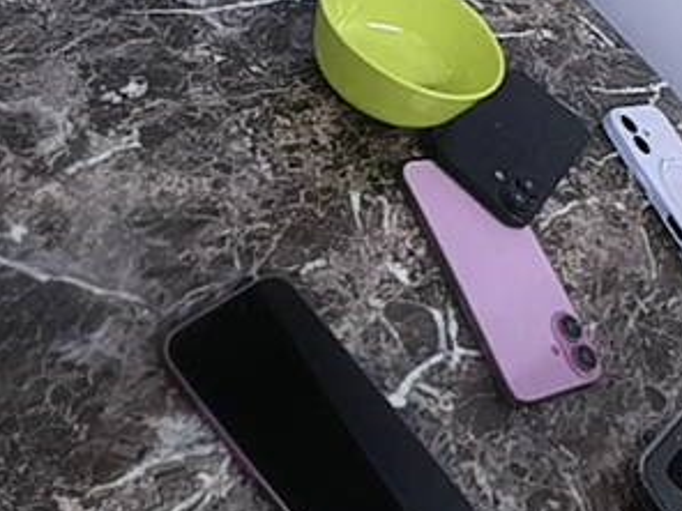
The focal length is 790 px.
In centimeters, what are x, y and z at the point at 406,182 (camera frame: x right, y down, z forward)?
(3.5, -3.9, 42.3)

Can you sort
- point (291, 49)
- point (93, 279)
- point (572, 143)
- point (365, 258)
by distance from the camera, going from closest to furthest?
point (93, 279) → point (365, 258) → point (291, 49) → point (572, 143)

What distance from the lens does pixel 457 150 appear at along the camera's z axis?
0.440 m

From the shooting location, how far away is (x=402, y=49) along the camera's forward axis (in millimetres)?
476

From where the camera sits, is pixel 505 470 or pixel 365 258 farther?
pixel 365 258

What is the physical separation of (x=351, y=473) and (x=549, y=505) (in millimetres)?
108

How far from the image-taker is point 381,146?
1.445ft

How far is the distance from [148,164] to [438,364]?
6.60 inches

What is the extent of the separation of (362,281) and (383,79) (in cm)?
10.4

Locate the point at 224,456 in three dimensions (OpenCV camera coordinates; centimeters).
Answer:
(-4.6, 8.0, 30.4)

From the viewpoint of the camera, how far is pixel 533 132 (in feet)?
1.609

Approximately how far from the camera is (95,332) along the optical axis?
31.1 cm

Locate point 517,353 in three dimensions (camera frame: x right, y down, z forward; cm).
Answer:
(8.8, 4.8, 38.7)

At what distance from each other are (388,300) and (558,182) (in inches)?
6.16

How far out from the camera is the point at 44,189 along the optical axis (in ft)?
1.110

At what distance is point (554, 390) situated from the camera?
384 mm

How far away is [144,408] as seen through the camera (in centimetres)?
30.2

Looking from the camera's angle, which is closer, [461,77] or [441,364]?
[441,364]

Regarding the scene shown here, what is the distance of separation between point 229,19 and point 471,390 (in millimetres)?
253

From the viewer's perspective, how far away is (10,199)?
1.078ft

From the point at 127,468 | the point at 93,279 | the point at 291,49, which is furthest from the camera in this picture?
the point at 291,49

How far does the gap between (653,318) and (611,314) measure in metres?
0.037

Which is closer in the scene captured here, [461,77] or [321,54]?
[321,54]
